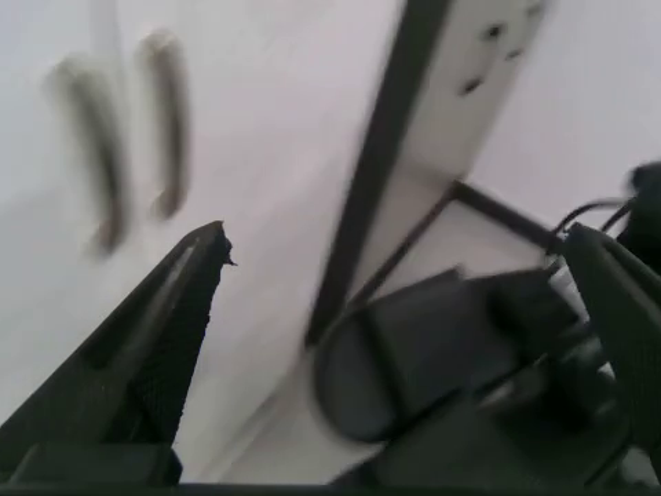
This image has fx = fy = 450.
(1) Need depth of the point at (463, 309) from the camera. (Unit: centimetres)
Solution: The camera is 31.1 cm from the point at (463, 309).
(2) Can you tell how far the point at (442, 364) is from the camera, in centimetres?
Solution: Looks like 29.5 cm.
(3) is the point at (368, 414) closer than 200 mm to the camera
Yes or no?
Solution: No.
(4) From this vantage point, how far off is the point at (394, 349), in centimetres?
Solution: Approximately 30.2 cm.
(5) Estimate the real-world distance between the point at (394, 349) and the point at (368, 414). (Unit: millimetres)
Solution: approx 46 mm
